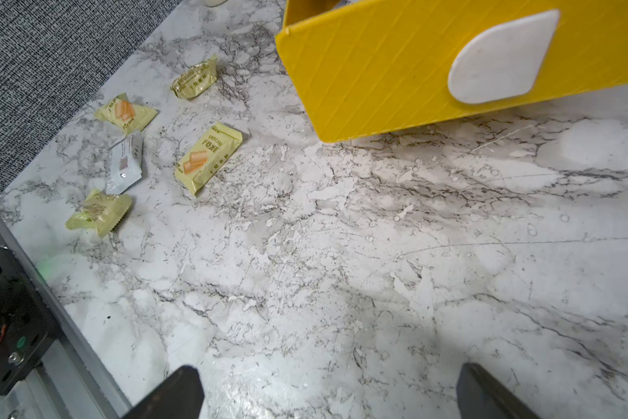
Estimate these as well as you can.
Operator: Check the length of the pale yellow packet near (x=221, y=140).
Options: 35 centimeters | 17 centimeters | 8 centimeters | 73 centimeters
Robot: 8 centimeters
